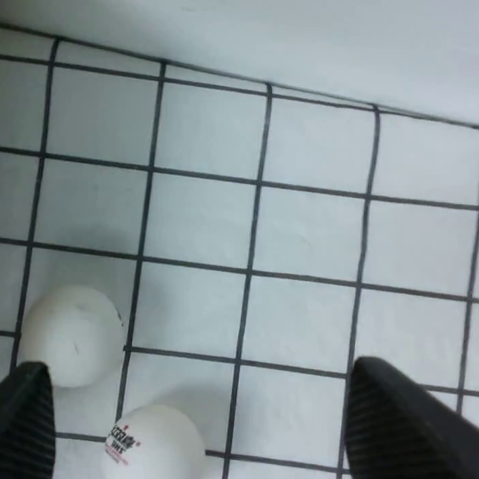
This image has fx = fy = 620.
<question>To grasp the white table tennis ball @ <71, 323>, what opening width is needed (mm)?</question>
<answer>around 39 mm</answer>
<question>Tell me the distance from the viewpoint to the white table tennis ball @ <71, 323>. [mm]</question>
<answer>around 229 mm</answer>
